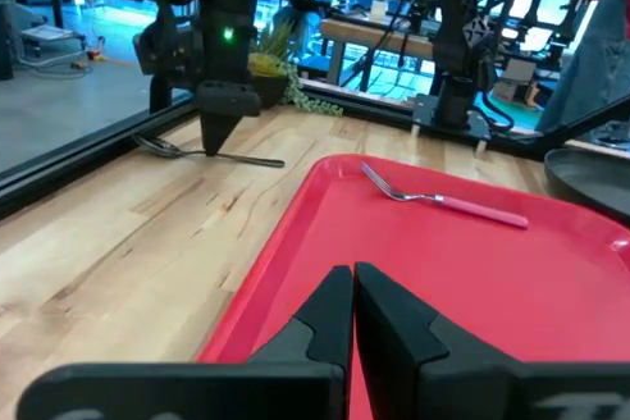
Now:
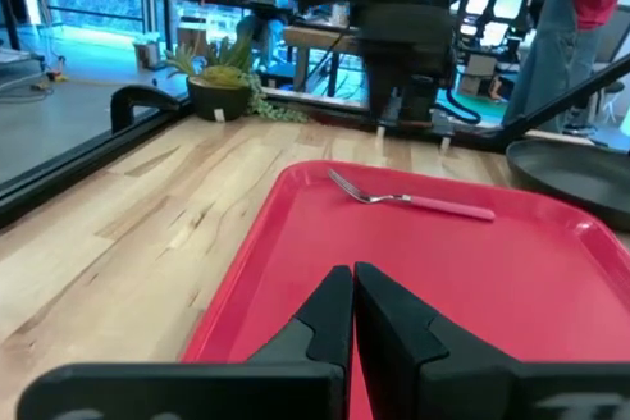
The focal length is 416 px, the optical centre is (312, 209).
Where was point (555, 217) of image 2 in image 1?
[593, 229]
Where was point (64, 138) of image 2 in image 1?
[99, 117]
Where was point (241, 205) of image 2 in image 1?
[273, 193]
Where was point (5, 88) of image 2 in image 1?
[47, 65]
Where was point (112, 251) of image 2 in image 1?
[146, 227]
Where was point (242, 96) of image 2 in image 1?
[279, 85]
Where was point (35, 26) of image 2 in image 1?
[78, 5]
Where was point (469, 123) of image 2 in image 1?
[503, 128]
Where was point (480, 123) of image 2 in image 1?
[514, 129]
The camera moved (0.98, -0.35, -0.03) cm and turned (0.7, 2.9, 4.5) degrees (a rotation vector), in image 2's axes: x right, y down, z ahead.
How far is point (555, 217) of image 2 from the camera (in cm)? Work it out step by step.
Match in image 1: (593, 229)
Lens distortion: small
Without the rotation = (593, 229) rotated by (-0.7, -2.9, -4.5) degrees = (564, 213)
Parallax in x = 564 - 555 = 9 px, too small to triangulate
Depth by eye: about 45.8 cm
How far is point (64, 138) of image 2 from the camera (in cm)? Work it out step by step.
Match in image 1: (99, 117)
Lens distortion: small
Without the rotation = (99, 117) rotated by (-0.7, -2.9, -4.5) degrees = (66, 138)
Parallax in x = 66 - 64 = 2 px, too small to triangulate
Depth by eye: about 238.1 cm
